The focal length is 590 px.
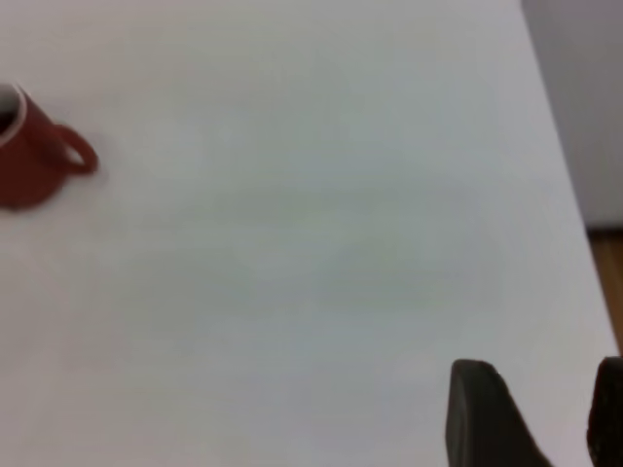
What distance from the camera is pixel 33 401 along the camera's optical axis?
1.523ft

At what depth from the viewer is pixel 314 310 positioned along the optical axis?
1.634 feet

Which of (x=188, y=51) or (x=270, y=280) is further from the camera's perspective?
(x=188, y=51)

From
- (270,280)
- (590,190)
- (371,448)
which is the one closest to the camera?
(371,448)

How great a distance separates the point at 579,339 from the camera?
1.593 ft

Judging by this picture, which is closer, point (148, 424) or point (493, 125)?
point (148, 424)

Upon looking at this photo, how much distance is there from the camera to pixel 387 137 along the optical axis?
1.900 ft

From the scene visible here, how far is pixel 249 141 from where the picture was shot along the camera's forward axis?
0.577 m

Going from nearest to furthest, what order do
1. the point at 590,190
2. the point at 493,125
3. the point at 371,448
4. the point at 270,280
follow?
the point at 371,448 → the point at 270,280 → the point at 493,125 → the point at 590,190

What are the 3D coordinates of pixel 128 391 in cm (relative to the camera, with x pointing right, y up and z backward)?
(-14.0, -12.0, -46.7)

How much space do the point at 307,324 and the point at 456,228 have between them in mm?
162

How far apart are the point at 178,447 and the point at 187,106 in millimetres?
327

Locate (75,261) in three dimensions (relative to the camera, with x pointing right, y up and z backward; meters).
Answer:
(-0.201, -0.020, -0.520)

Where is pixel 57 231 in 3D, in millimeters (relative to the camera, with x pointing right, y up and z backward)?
(-222, 7, -534)

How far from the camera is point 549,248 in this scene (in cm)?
52.4

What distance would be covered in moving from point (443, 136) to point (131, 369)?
35.6cm

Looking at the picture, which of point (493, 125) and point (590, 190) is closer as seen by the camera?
point (493, 125)

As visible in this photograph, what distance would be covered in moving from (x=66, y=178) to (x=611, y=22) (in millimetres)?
706

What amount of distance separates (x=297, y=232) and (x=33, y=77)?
32.7cm

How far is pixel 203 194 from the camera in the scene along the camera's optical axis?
0.551 metres

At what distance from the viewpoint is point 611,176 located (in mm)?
1116

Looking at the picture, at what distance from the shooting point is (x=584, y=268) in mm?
515

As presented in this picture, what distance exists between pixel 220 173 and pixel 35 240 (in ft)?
0.570
